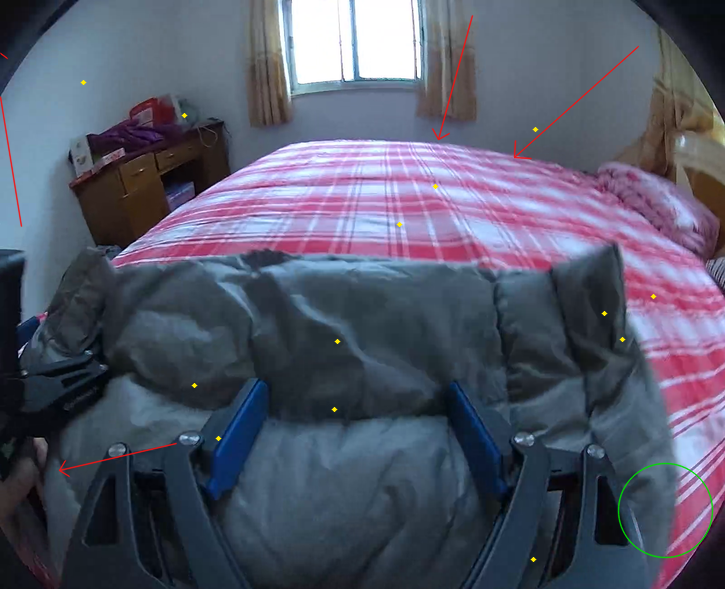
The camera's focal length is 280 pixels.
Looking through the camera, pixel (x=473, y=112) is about 137 cm away.
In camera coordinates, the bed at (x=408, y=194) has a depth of 45 cm.
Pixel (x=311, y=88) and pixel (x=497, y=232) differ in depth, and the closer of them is pixel (x=497, y=232).
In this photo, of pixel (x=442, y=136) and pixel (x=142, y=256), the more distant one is pixel (x=442, y=136).
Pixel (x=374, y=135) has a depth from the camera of 167 cm.
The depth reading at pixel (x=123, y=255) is 38 cm.
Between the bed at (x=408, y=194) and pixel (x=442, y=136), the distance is 159 cm.
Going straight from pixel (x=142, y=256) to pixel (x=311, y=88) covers 192 cm.
